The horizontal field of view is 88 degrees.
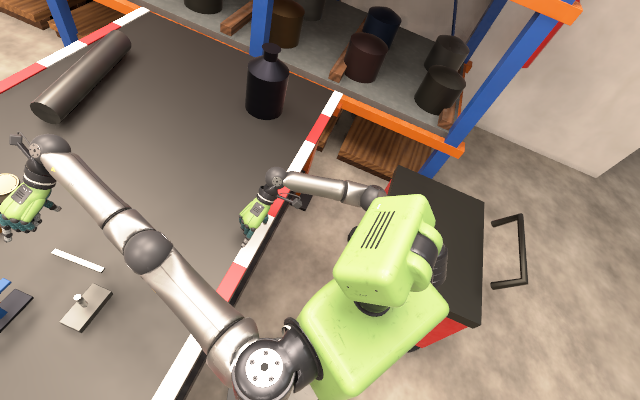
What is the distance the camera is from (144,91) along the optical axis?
146.2cm

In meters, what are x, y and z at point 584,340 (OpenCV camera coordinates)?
(1.817, 0.965, 2.270)

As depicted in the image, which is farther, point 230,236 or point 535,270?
point 535,270

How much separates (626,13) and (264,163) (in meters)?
3.002

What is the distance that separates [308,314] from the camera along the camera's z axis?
0.581 m

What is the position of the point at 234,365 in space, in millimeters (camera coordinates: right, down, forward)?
(-144, 279, 556)

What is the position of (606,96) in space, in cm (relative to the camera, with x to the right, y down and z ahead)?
(251.1, -90.7, 289.5)

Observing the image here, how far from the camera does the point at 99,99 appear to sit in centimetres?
137.4

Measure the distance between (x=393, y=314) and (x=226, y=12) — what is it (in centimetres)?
245.9

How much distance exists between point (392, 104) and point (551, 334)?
1.886m

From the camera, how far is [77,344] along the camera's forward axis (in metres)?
0.872

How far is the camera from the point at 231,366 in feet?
1.821

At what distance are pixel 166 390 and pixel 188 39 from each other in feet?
5.417

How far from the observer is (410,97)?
89.79 inches

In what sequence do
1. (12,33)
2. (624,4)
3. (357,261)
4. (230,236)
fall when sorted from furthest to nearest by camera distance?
(12,33), (624,4), (230,236), (357,261)

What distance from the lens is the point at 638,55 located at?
8.583ft

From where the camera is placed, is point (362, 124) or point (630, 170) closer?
point (362, 124)

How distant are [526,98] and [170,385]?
356.6 centimetres

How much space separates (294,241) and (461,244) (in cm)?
103.0

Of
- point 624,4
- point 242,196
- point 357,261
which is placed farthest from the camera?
point 624,4

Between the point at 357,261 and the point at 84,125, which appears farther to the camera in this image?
the point at 84,125

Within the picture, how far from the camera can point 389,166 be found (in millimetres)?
2609

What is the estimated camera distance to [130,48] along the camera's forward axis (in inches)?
61.49
